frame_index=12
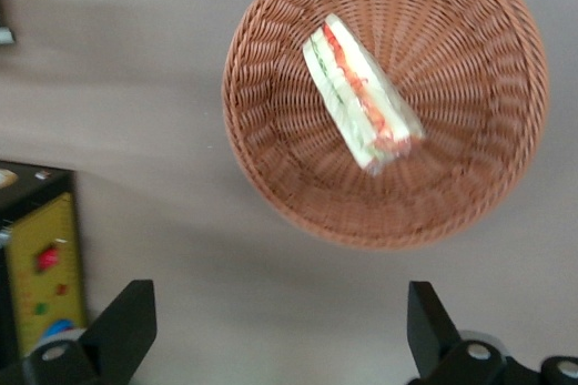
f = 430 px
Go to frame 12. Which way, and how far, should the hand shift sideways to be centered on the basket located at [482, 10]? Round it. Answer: Right by 6 inches.
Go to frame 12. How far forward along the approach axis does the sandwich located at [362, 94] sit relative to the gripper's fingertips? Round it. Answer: 8 inches.
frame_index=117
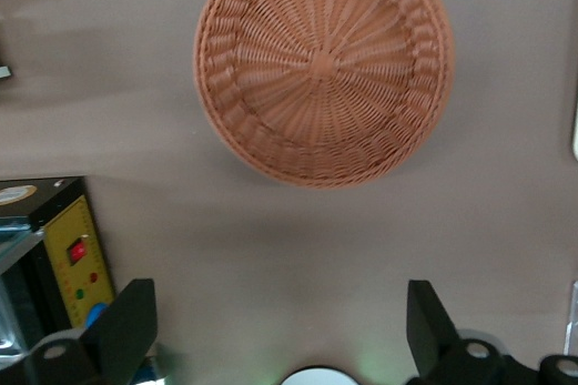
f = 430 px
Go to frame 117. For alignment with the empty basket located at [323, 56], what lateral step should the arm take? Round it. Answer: Right by 1 inch.
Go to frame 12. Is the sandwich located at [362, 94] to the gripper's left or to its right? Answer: Right.
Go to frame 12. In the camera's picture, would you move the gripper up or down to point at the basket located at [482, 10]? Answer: Up.
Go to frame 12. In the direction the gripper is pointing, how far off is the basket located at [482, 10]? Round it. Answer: 9 inches.
